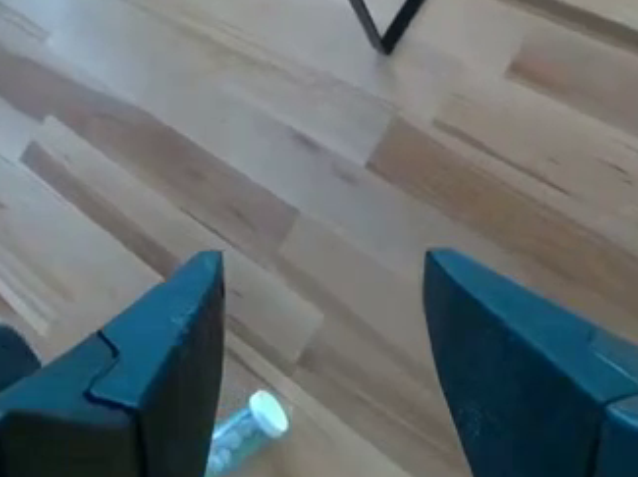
Q1. does the pale capped bottle at pixel (x=246, y=424) fall within 5 inches of gripper tips
A1. No

